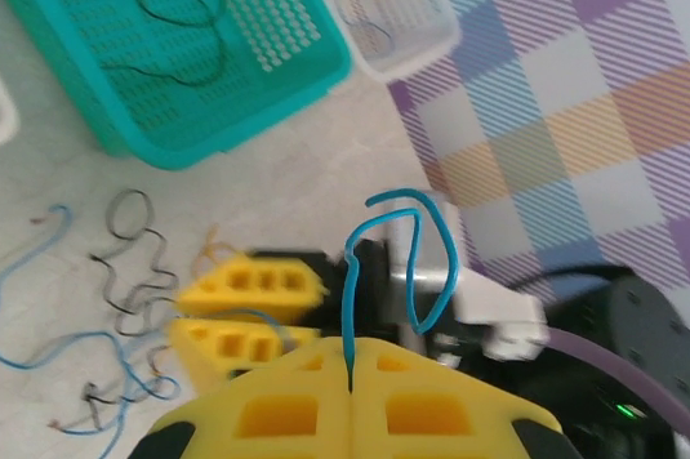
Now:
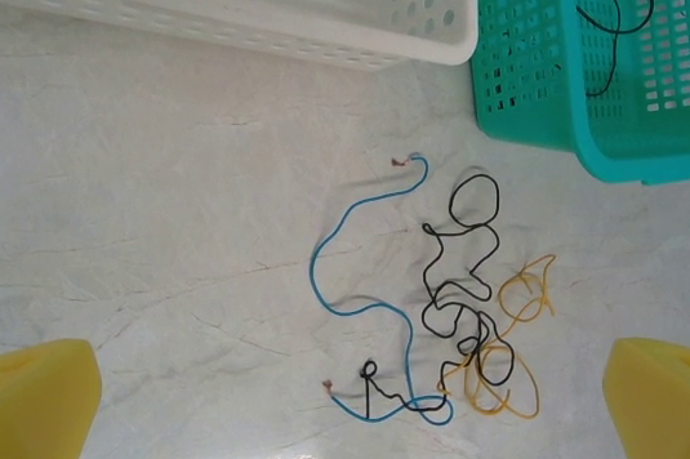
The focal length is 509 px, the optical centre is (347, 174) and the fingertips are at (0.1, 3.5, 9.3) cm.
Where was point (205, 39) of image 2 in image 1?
out of view
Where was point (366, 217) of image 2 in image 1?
[27, 277]
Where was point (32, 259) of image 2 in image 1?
out of view
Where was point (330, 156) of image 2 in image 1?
out of view
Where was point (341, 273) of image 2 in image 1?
[24, 334]
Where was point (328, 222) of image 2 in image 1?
out of view
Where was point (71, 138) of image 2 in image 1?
out of view
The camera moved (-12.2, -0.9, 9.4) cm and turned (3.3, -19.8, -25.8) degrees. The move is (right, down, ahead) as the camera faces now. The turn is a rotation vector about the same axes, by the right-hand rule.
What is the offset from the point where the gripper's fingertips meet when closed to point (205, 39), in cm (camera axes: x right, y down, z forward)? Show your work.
Match in image 1: out of view, so can't triangulate
Depth: about 25.7 cm
Right of the camera = (x - centre x) * depth / focal length = (205 - 347) * 25.7 / 509 = -7.2 cm
Down from the camera = (y - centre y) * depth / focal length = (39 - 174) * 25.7 / 509 = -6.8 cm
Offset = (right, down, depth) - fingertips = (-7.2, -6.8, 25.7) - (0.1, 3.5, 9.3) = (-7.3, -10.3, 16.4) cm
Between the fingers? no
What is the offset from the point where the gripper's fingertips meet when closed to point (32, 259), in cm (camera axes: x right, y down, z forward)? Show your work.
Match in image 1: out of view, so can't triangulate
Depth: about 22.4 cm
Right of the camera = (x - centre x) * depth / focal length = (32 - 347) * 22.4 / 509 = -13.9 cm
Down from the camera = (y - centre y) * depth / focal length = (259 - 174) * 22.4 / 509 = 3.7 cm
Offset = (right, down, depth) - fingertips = (-13.9, 3.7, 22.4) - (0.1, 3.5, 9.3) = (-14.0, 0.2, 13.1) cm
Between the fingers? no
